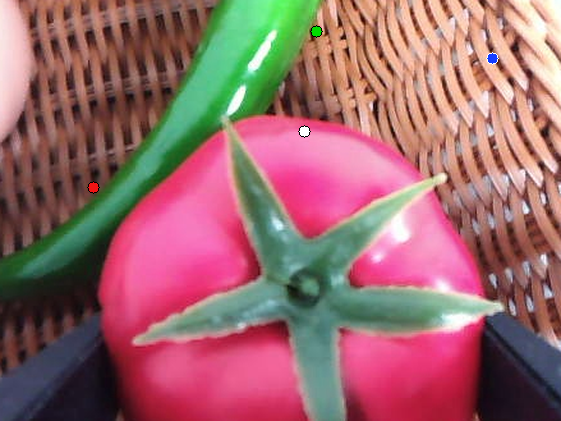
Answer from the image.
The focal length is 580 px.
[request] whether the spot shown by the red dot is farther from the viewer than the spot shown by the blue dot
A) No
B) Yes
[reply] B
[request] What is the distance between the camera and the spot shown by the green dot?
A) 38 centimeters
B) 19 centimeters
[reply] B
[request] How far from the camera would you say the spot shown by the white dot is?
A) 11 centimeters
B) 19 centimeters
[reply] A
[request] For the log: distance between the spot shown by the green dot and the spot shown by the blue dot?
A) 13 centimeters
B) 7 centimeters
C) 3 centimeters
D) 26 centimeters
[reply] B
